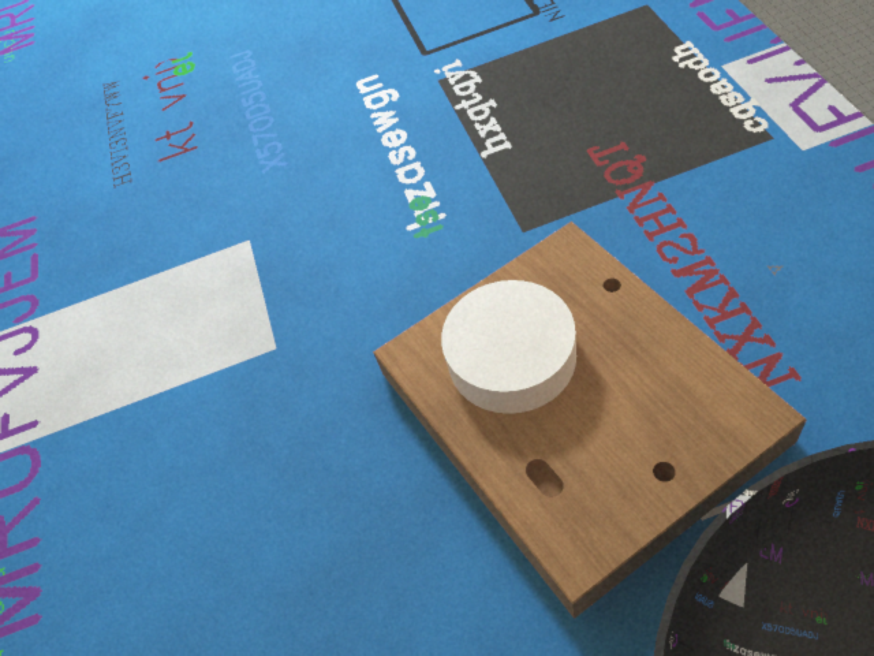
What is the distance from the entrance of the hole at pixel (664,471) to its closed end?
1.2 centimetres
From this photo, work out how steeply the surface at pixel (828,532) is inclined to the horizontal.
44 degrees
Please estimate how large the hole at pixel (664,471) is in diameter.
0.7 centimetres
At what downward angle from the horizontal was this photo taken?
54 degrees
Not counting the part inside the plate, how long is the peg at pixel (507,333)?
1.6 centimetres
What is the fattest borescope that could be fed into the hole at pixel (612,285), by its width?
0.7 centimetres
